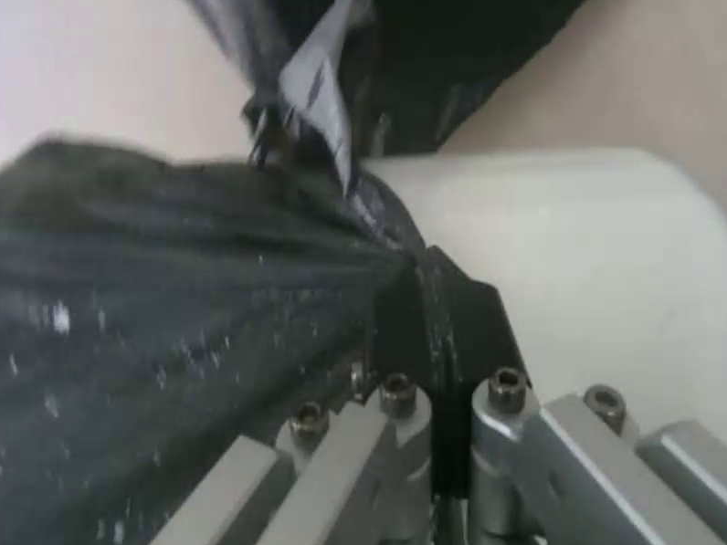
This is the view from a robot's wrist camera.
Query: Estimate the camera's range to pixel x=236, y=139. (in cm) Number only.
Result: 47.6
Query: How far off is pixel x=205, y=143 from pixel x=443, y=95, in cm? Number only.
Result: 26.9
Query: How far from the camera would you say pixel x=421, y=90 is, in cm? Number only.
Result: 35.6
